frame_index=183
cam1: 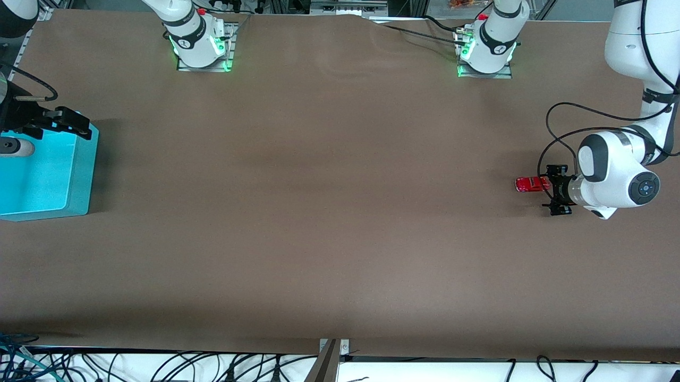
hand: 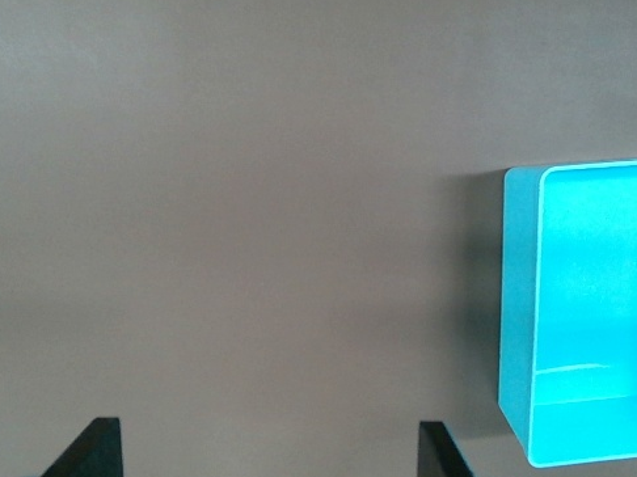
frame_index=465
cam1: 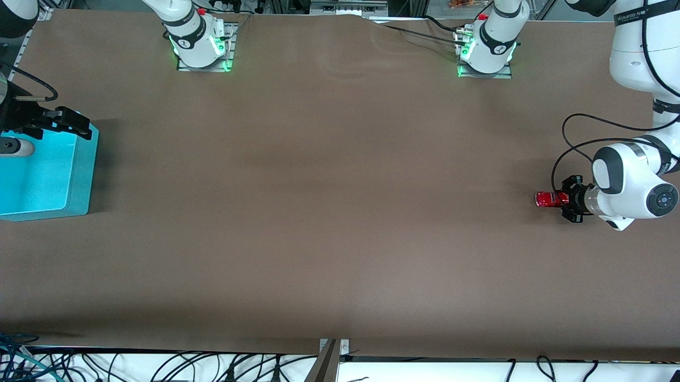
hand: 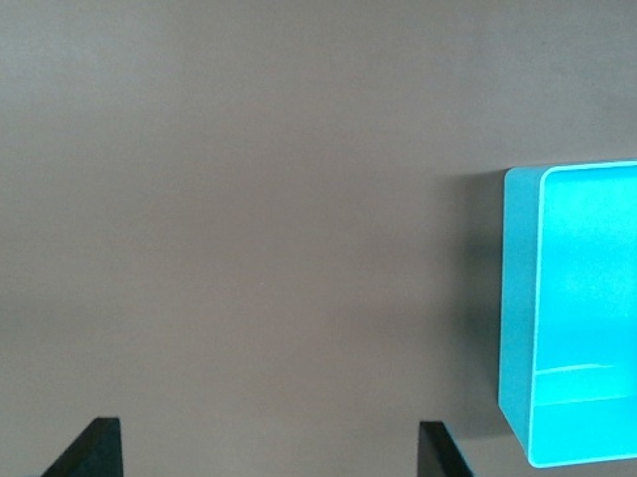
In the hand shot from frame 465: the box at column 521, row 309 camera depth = 540 mm.
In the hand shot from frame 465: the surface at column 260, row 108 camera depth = 536 mm.
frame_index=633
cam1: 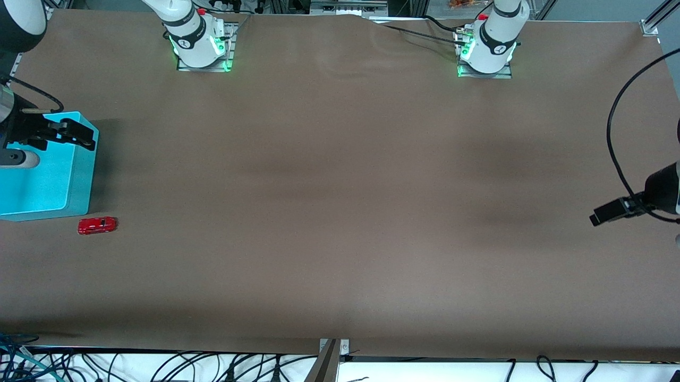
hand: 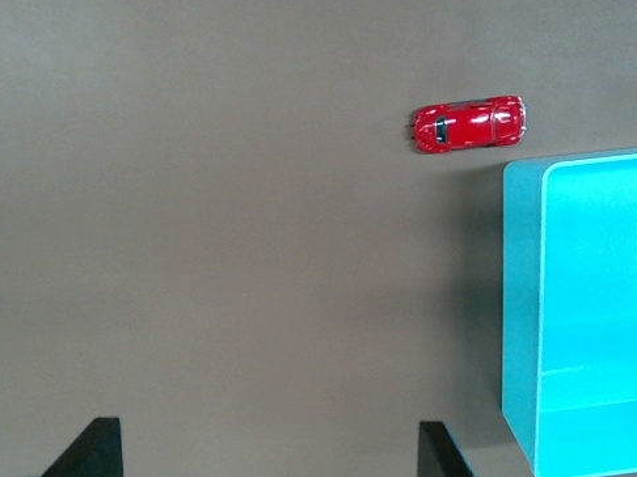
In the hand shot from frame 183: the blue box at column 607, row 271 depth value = 604 mm.
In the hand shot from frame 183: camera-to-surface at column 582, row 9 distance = 537 mm.
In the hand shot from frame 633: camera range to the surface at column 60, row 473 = 115 mm.
